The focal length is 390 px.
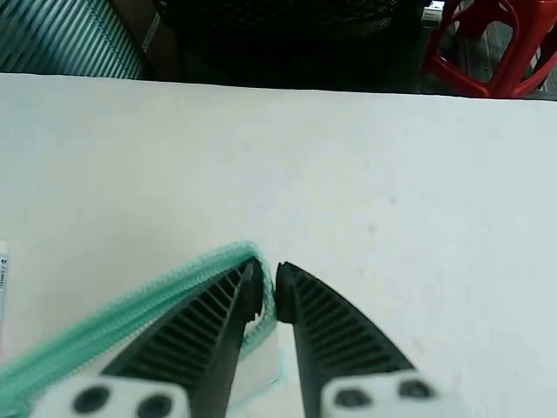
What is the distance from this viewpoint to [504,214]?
349 mm

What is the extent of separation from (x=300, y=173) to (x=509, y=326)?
0.21m

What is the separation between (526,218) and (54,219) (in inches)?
16.81

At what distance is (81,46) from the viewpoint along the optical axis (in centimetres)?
99.2

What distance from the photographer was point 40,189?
379 millimetres

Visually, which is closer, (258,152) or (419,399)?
(419,399)

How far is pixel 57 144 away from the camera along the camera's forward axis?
0.40 metres

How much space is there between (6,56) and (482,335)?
984mm

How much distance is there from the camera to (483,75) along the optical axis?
49.27 inches

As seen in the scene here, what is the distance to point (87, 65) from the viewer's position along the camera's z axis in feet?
3.36

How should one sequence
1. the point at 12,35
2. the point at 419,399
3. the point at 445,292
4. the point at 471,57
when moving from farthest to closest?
the point at 471,57
the point at 12,35
the point at 445,292
the point at 419,399

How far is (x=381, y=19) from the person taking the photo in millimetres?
645

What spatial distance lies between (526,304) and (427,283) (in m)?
0.08

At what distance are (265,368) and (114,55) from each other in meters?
1.08

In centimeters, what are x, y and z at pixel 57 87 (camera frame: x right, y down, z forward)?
(-25.3, -13.3, 43.1)

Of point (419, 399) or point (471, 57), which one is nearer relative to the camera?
point (419, 399)

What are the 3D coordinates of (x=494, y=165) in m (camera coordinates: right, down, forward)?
(0.194, -0.041, 0.370)

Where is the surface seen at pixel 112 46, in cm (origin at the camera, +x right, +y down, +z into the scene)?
(-48.7, -45.1, 109.3)

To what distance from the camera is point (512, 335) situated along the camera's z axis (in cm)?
30.7

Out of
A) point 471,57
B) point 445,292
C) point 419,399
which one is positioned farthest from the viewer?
point 471,57

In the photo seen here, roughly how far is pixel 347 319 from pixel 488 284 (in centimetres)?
26.5

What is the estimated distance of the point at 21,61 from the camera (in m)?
0.85

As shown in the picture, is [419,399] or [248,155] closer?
[419,399]
